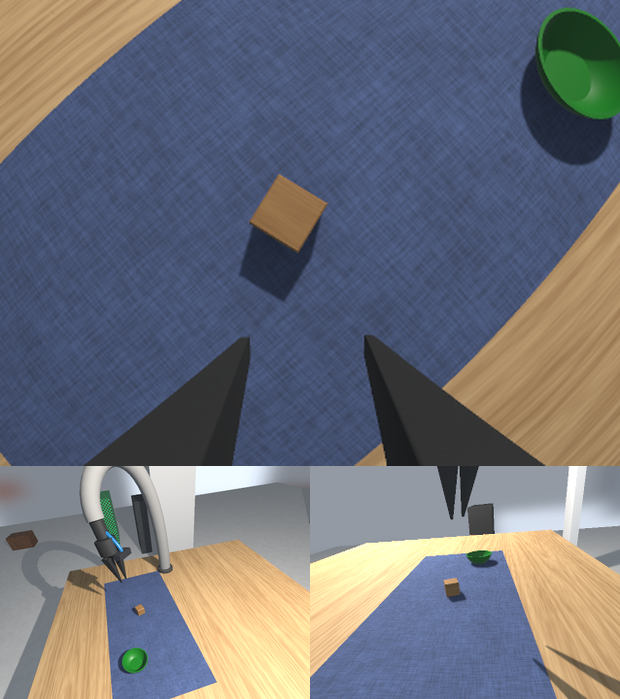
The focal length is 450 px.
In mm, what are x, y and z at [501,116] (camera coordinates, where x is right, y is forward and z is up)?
(138, 299, 81)

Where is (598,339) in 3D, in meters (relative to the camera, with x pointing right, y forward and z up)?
(0.221, 0.297, -0.087)

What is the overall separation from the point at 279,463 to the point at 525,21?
0.374 metres

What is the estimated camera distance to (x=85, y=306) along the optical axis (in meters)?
0.278

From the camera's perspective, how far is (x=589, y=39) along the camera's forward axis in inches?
11.46

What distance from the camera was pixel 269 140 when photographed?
0.289 m

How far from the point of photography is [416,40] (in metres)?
0.298

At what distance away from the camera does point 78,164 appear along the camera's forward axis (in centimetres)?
28.2

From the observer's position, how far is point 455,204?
0.294 m

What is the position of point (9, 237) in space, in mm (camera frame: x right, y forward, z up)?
(-215, 277, -7)

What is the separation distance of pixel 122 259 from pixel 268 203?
0.109m

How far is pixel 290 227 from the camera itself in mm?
255

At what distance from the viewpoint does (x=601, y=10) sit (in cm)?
31.0

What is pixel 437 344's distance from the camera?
290mm
